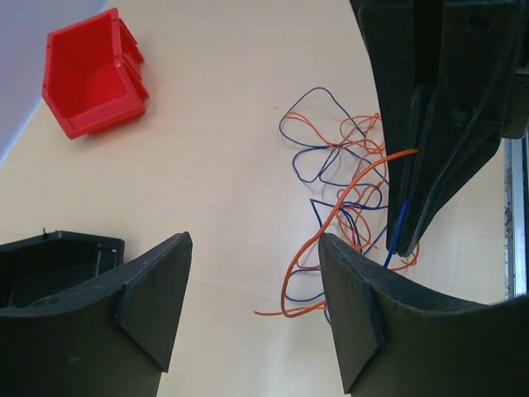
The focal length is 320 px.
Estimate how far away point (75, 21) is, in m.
0.609
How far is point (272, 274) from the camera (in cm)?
34.9
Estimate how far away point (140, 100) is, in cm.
49.2
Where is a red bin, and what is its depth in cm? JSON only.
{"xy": [94, 90], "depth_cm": 53.3}
